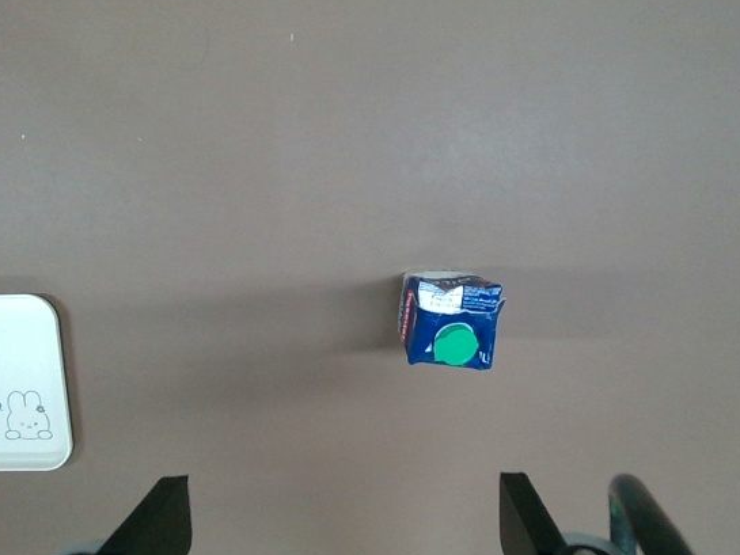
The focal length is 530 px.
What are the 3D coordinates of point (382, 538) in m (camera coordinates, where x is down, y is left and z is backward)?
(0.325, -0.015, -0.644)

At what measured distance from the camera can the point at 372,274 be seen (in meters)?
0.601

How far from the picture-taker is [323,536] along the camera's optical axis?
0.648 metres

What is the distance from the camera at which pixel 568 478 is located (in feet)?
2.034

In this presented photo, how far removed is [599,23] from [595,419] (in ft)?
1.444

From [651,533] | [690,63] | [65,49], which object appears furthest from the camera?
[65,49]

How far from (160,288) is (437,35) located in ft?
1.379

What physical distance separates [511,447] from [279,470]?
283 millimetres

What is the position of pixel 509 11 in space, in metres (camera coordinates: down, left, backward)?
(-0.281, -0.148, -0.555)

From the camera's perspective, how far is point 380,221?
1.946 ft

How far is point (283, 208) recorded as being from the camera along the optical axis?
59.7 centimetres

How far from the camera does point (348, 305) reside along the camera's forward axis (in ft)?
1.994

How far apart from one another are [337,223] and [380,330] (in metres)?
0.133

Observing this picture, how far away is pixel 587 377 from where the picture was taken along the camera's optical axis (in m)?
0.603

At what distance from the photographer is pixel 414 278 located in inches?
17.14

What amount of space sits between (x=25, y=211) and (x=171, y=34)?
0.266m

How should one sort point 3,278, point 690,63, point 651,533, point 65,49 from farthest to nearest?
point 3,278 > point 65,49 > point 690,63 > point 651,533

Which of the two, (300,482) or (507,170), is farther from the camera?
(300,482)

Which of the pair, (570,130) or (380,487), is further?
(380,487)

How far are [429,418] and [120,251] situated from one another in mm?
412

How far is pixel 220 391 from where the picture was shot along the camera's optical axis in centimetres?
63.0

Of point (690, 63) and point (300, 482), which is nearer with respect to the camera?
point (690, 63)

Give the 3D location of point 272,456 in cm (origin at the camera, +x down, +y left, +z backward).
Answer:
(21.9, 11.9, -63.8)
